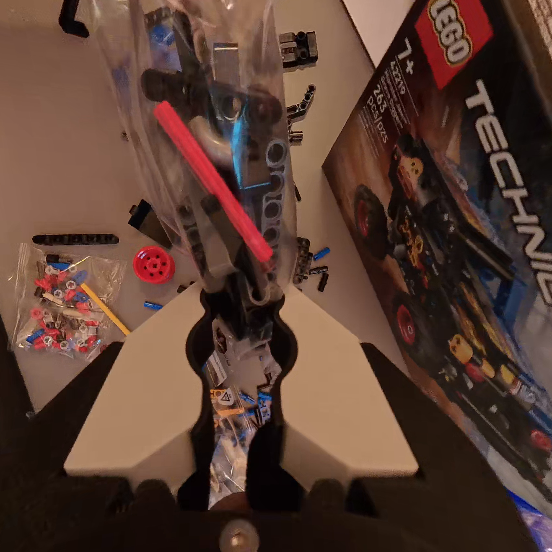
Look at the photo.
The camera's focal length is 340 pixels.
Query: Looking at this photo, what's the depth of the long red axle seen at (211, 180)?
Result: Approximately 9.3 centimeters.
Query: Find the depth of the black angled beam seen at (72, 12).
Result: Approximately 29.4 centimeters.
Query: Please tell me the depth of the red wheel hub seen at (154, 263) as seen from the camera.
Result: Approximately 27.9 centimeters.
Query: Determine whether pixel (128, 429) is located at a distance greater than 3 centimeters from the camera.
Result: Yep.
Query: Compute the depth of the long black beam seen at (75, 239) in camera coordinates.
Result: Approximately 27.9 centimeters.
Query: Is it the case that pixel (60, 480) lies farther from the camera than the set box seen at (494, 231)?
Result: Nope.
